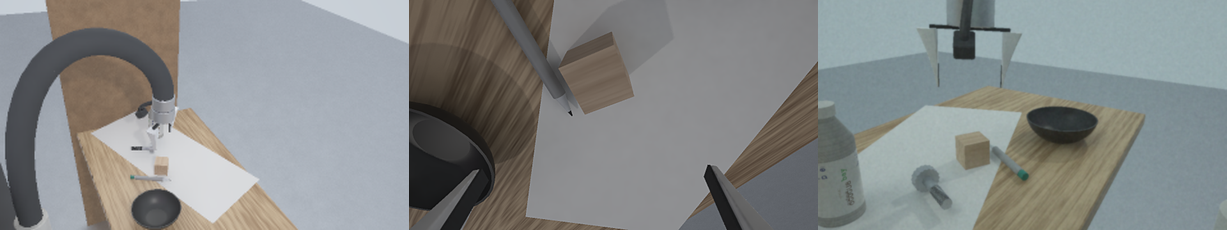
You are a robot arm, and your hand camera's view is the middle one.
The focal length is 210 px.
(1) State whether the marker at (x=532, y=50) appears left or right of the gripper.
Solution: The marker at (x=532, y=50) lies to the gripper's left.
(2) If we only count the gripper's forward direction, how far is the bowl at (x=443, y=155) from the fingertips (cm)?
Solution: The forward offset of the bowl at (x=443, y=155) from the gripper's fingertips along the gripper's pointing direction is 12.2 cm.
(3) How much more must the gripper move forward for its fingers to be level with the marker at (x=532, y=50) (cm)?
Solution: The axial distance from the jaws to the marker at (x=532, y=50) is 12.1 cm.
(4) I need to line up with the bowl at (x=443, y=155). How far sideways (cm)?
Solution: The lateral shift required before the jaws line up with the bowl at (x=443, y=155) is 20.0 cm left.
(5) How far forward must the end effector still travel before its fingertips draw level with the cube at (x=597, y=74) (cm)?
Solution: Depth-wise, along the approach, the cube at (x=597, y=74) lies in front of the fingers by 9.1 cm.
